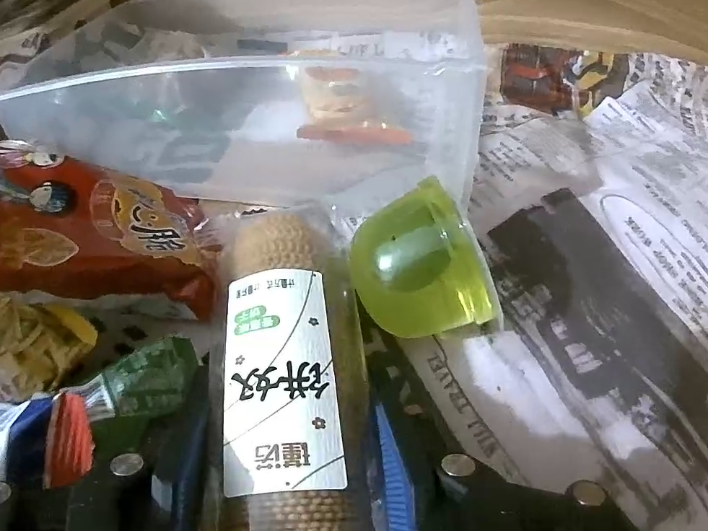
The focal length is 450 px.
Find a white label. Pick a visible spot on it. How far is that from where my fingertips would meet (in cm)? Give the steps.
Where the fingertips would meet: at (293, 395), depth ≈ 12.9 cm
White label: at (282, 418), depth ≈ 9.1 cm
Ahead = object depth - fingertip depth = 9.1 - 12.9 = -3.8 cm
Right of the fingertips ≈ -0.3 cm
Down from the fingertips ≈ -0.6 cm
Distance = sqrt(ahead^2 + right^2 + down^2) = sqrt((-3.8)^2 + (-0.3)^2 + (-0.6)^2) = 3.9 cm
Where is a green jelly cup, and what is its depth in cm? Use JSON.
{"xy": [418, 265], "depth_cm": 12.9}
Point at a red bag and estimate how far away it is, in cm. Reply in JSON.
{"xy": [21, 219], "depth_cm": 12.7}
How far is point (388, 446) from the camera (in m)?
0.085
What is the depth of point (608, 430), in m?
0.106
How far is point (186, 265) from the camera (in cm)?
15.0
